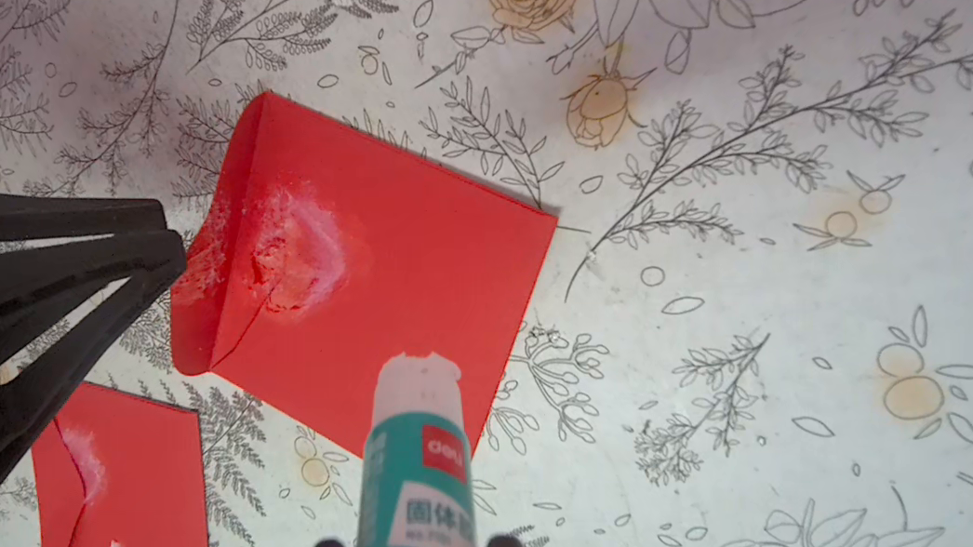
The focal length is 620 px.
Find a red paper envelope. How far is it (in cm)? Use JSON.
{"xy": [359, 256], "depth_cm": 21.3}
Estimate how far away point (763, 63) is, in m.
0.159
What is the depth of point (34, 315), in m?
0.166
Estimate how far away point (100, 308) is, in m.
0.182
